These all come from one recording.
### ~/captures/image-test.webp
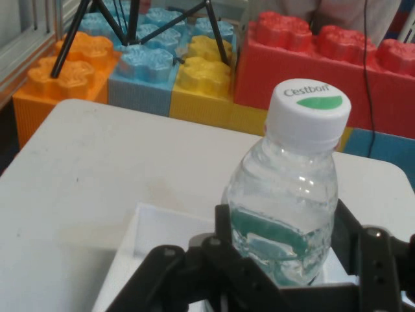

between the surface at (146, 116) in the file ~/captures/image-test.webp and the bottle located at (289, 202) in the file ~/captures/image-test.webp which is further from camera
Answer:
The surface at (146, 116) in the file ~/captures/image-test.webp
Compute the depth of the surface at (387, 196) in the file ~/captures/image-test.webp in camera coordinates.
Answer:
Approximately 61.8 cm
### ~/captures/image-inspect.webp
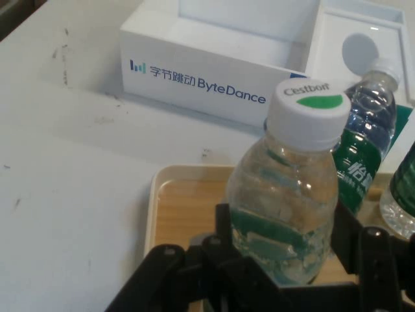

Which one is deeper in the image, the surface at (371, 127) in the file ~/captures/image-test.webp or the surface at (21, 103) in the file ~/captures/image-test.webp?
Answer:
The surface at (371, 127) in the file ~/captures/image-test.webp
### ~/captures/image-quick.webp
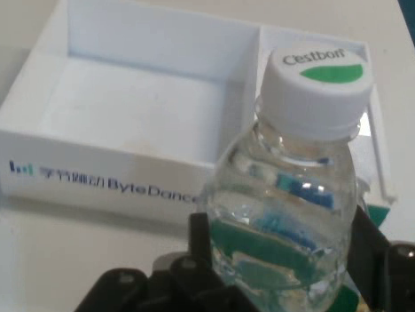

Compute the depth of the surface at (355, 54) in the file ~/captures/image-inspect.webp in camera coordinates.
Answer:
Approximately 42.8 cm
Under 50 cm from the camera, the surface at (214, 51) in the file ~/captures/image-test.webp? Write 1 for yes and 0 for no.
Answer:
0
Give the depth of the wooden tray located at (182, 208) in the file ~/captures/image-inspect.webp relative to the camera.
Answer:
Approximately 34.9 cm
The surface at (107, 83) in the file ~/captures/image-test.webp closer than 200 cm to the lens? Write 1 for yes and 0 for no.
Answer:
1
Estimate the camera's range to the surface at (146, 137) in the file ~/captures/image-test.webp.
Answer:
Approximately 61.7 cm
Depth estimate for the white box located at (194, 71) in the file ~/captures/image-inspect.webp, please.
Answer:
Approximately 40.8 cm
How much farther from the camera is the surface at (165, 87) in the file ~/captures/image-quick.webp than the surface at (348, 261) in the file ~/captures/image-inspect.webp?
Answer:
39.7 cm
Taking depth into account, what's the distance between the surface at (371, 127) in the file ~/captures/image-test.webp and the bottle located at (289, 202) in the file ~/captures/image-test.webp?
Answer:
Approximately 87.5 cm
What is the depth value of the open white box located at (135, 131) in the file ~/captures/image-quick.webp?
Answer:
Approximately 50.6 cm
